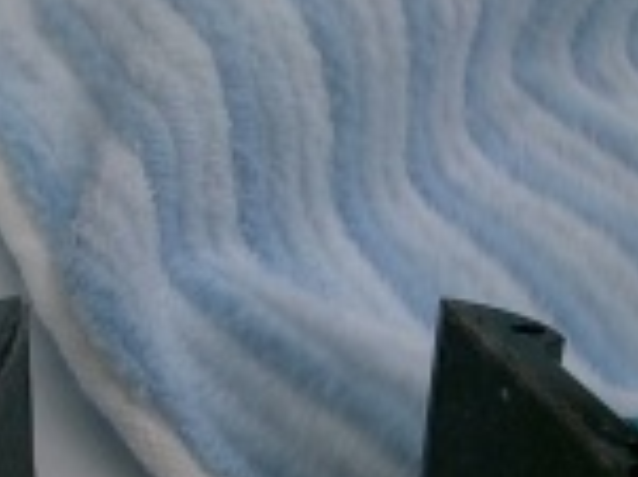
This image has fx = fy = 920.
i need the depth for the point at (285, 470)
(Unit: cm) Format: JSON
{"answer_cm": 11.1}

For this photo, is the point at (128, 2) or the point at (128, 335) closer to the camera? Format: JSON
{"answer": "point at (128, 335)"}

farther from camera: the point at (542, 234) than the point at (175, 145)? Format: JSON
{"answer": true}

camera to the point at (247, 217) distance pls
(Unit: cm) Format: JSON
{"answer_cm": 14.2}

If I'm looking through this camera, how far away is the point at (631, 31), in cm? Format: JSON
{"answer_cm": 22.0}

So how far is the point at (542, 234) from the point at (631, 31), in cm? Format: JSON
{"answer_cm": 6.8}

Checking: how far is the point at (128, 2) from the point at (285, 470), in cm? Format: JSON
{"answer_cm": 8.9}

